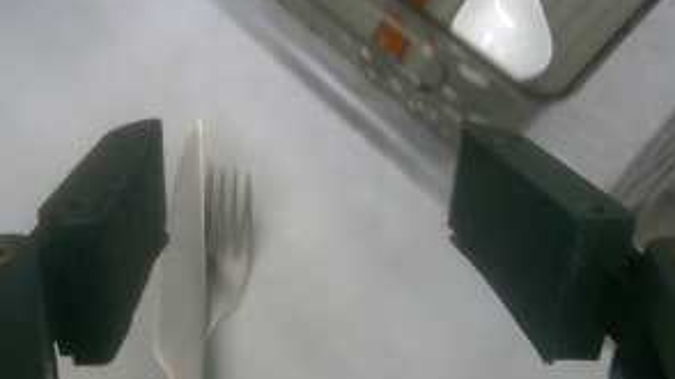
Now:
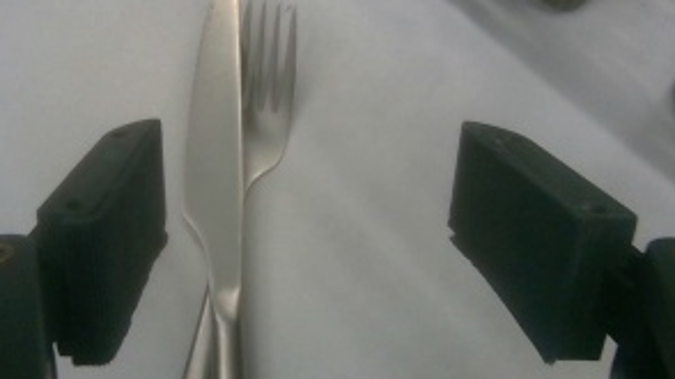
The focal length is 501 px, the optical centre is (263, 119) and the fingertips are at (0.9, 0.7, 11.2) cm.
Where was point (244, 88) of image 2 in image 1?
[208, 236]
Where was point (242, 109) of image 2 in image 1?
[206, 253]
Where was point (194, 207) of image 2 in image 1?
[161, 352]
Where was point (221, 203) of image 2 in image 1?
[186, 347]
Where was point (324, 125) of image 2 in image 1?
[281, 270]
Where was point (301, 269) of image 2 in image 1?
out of view
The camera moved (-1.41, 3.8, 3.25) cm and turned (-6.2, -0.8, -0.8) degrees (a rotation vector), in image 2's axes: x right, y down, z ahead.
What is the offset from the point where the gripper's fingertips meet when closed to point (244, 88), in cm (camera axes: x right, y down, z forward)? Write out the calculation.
Match in image 1: (208, 236)
Lens distortion: small
With the camera's turn undone = (208, 236) rotated by (6.2, 0.8, 0.8) degrees = (215, 179)
Parallax in y = 179 - 88 = 91 px
Pixels from centre = 179 - 119 = 60 px
Depth = (focal length * move down - pixels from centre * move ahead) / parallax = (501 * 3.8 - 60 * 3.25) / 91 = (1903.8 - 195) / 91 = 1708.8 / 91 = 18.8 cm
Right of the camera = (x - centre x) * depth / focal length = (244 - 263) * 18.8 / 501 = -0.7 cm
Down from the camera = (y - centre y) * depth / focal length = (88 - 119) * 18.8 / 501 = -1.2 cm
Offset = (right, down, depth) - fingertips = (-0.7, -1.2, 18.8) - (0.9, 0.7, 11.2) = (-1.6, -1.9, 7.6) cm
Between the fingers? no
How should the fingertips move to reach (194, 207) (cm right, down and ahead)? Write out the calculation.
Match in image 1: (161, 352)
Lens distortion: small
With the camera's turn undone = (161, 352) rotated by (6.2, 0.8, 0.8) degrees = (170, 287)
Parallax in y = 287 - 207 = 80 px
Pixels from centre = 287 - 119 = 168 px
Depth = (focal length * move down - pixels from centre * move ahead) / parallax = (501 * 3.8 - 168 * 3.25) / 80 = (1903.8 - 546) / 80 = 1357.8 / 80 = 17.0 cm
Right of the camera = (x - centre x) * depth / focal length = (194 - 263) * 17.0 / 501 = -2.3 cm
Down from the camera = (y - centre y) * depth / focal length = (207 - 119) * 17.0 / 501 = 3.0 cm
Offset = (right, down, depth) - fingertips = (-2.3, 3.0, 17.0) - (0.9, 0.7, 11.2) = (-3.2, 2.3, 5.8) cm
Between the fingers? no
